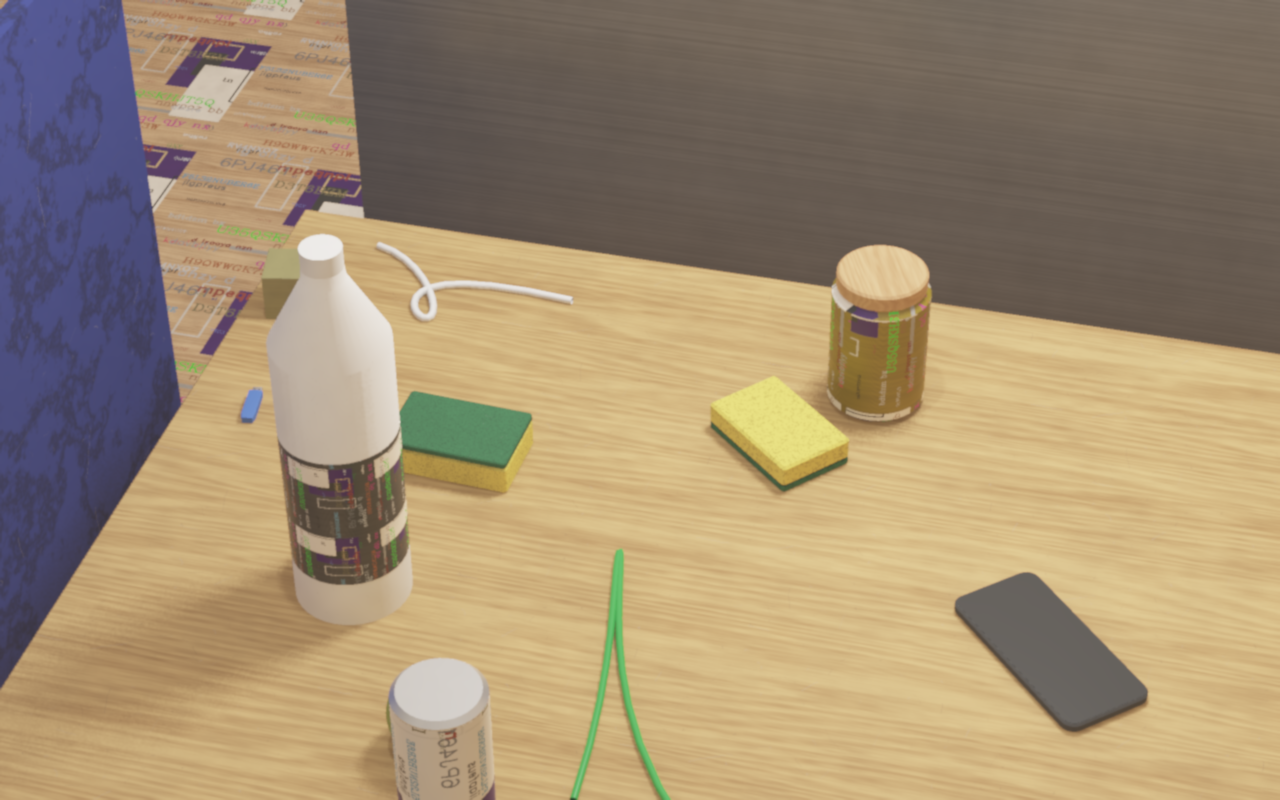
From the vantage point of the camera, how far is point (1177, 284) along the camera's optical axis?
2.37m

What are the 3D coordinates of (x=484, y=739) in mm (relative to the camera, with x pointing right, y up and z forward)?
(-102, -223, 1729)

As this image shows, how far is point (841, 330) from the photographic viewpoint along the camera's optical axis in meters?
2.08

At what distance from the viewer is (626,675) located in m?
1.90

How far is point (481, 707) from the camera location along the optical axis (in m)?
1.71

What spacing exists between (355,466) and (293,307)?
0.418 ft

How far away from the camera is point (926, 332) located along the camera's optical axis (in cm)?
209.3

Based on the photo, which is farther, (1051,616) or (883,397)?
(883,397)

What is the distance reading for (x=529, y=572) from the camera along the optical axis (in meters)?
1.99

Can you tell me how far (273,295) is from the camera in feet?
7.30

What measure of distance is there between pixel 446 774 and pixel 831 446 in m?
0.49

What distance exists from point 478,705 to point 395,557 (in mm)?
245

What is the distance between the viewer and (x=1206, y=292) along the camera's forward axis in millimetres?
2371

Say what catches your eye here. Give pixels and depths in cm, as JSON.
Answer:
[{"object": "sponge", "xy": [463, 440], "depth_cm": 206.4}]

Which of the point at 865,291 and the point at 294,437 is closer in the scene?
the point at 294,437

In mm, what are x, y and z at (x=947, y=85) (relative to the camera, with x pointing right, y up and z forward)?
(270, 276, 2308)

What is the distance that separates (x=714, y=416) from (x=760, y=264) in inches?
15.76

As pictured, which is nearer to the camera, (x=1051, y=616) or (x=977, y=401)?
(x=1051, y=616)
